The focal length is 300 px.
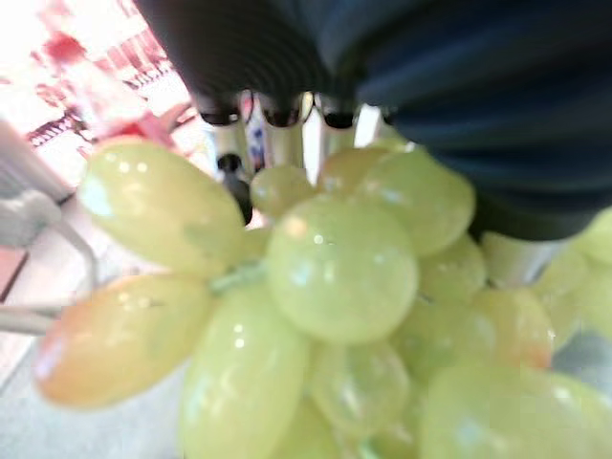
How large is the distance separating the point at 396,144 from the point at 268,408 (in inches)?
3.00

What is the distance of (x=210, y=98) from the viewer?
0.085m

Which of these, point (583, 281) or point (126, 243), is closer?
point (126, 243)

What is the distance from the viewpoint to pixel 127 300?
0.064 metres

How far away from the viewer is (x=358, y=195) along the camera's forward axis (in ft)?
0.236

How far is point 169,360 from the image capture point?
58 mm

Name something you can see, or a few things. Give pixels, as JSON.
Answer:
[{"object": "grapes", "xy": [336, 277]}]

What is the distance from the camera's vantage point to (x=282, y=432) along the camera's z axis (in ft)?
0.234

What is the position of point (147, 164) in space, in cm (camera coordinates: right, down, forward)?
(-3.5, -1.8, 6.4)

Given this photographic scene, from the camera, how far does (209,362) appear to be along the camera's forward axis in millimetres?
62

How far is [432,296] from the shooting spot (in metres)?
0.080

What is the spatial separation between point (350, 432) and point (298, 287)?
0.043 meters

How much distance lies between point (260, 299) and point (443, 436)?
1.87 inches

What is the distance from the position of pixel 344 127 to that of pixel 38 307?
0.336 m

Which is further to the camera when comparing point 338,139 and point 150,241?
point 338,139

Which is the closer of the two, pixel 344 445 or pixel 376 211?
pixel 376 211

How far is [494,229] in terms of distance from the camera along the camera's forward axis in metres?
0.070

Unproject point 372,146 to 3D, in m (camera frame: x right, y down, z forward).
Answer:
(0.019, -0.032, 0.093)
